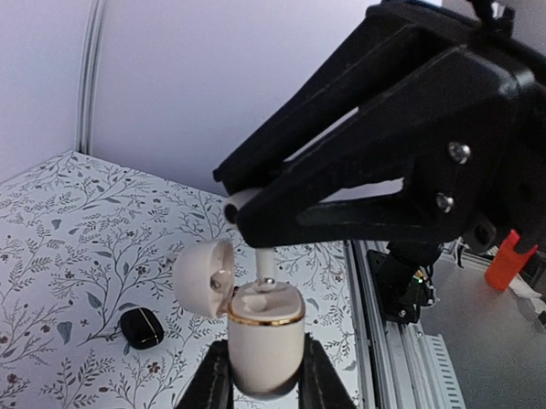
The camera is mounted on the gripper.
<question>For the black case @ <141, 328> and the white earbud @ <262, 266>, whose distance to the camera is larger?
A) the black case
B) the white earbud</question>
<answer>A</answer>
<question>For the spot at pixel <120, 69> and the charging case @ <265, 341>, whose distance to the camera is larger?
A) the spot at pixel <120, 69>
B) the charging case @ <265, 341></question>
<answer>A</answer>
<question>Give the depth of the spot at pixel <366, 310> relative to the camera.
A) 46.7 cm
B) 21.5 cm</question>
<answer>A</answer>
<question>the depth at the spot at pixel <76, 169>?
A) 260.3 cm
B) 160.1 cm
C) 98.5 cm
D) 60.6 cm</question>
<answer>D</answer>
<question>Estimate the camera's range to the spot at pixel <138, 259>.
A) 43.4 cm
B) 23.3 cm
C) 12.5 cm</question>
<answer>A</answer>
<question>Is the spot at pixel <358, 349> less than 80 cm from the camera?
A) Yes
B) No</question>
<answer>A</answer>
